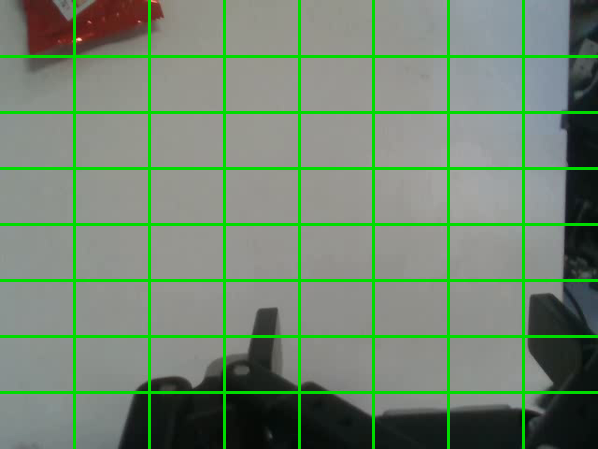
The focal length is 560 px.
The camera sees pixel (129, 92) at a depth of 387 millimetres.
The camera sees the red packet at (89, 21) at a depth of 372 millimetres.
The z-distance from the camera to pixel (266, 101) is 391 millimetres.
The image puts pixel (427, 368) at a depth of 385 millimetres.
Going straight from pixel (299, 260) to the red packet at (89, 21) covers 209 millimetres.
